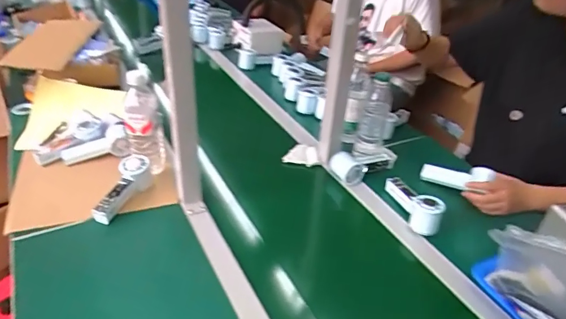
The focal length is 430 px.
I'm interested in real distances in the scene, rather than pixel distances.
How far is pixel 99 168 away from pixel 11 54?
0.665 meters

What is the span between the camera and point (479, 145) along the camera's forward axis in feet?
3.681

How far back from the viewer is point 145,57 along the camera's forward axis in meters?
1.471

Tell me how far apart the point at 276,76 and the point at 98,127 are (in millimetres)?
584

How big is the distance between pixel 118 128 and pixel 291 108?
49.2 cm

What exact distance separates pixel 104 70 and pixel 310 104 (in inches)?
21.80

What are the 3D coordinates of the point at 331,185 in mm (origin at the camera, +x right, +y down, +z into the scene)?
(108, 57, 945)

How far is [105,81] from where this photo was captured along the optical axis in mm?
1131

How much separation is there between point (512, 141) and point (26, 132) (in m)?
1.190

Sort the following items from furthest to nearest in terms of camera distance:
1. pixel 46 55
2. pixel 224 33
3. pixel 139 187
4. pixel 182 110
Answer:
pixel 224 33 → pixel 46 55 → pixel 139 187 → pixel 182 110

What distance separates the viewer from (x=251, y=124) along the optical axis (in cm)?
126.5

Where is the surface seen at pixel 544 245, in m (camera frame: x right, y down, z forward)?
(0.343, 0.113, 0.560)

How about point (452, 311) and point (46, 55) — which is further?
point (46, 55)

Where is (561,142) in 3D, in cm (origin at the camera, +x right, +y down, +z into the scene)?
(62.7, -3.7, 95.9)

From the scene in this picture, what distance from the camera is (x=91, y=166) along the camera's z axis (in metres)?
0.899

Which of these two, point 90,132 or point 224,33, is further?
point 224,33

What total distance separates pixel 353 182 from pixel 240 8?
1074mm

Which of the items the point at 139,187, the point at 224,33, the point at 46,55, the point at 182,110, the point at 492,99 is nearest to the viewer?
the point at 182,110

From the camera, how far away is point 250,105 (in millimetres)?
1240

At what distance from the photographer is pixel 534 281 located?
682 mm

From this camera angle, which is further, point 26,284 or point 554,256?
point 26,284

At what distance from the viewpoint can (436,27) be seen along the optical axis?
207.5cm

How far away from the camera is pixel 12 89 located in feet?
3.921
